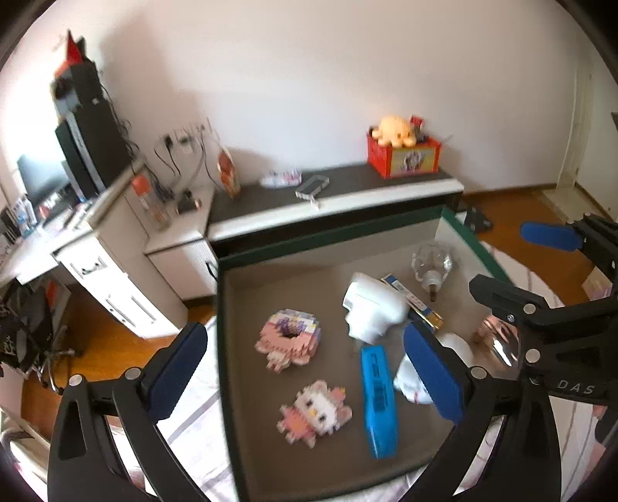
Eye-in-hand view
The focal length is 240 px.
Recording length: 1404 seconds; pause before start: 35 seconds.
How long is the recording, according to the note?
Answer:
1404 seconds
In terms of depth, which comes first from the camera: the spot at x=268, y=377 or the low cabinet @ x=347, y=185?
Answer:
the spot at x=268, y=377
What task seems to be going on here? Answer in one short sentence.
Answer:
A gripper seems to be getting ready to pick up small items from a tray.
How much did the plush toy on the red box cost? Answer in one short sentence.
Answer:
The photo can't tell us what the plush toy cost.
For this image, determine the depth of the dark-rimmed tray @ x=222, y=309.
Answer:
approximately 20.7 centimeters
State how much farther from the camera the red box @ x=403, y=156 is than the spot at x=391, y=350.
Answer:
approximately 74.2 centimeters
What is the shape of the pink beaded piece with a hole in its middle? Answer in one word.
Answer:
Ring
